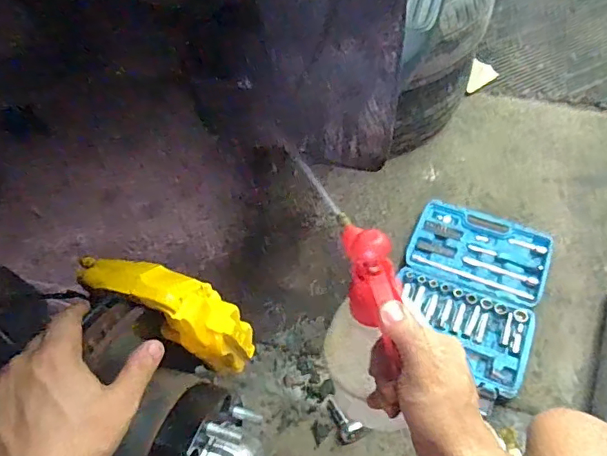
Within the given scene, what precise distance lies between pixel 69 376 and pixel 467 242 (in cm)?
92.3

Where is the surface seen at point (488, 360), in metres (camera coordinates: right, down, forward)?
(0.343, 0.246, 0.958)

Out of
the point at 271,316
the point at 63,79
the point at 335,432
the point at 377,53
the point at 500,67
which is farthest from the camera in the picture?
the point at 500,67

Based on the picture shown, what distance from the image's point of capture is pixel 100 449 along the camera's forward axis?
0.34 meters

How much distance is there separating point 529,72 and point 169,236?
1099 millimetres

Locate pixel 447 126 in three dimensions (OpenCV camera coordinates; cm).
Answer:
(37.4, -26.3, 134.0)

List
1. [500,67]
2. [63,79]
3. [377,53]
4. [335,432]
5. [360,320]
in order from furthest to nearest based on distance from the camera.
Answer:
[500,67]
[63,79]
[335,432]
[377,53]
[360,320]

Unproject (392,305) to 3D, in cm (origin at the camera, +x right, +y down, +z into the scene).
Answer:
(6.9, 6.0, 39.7)

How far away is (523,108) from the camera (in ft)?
4.53

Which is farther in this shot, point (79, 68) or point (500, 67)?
point (500, 67)

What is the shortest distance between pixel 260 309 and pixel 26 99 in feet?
2.48

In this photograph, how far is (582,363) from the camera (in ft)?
3.14

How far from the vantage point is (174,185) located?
4.160 feet

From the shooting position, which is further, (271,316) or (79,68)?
(79,68)

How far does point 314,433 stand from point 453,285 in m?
0.40

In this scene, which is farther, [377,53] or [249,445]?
[377,53]

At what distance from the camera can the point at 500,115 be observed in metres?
1.37

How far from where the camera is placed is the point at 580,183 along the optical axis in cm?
123.2

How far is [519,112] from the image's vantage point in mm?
1376

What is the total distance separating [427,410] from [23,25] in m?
1.22

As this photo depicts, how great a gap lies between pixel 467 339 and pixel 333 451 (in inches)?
13.05

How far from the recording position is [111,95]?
4.106 feet

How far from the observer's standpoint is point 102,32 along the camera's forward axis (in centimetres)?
121.3
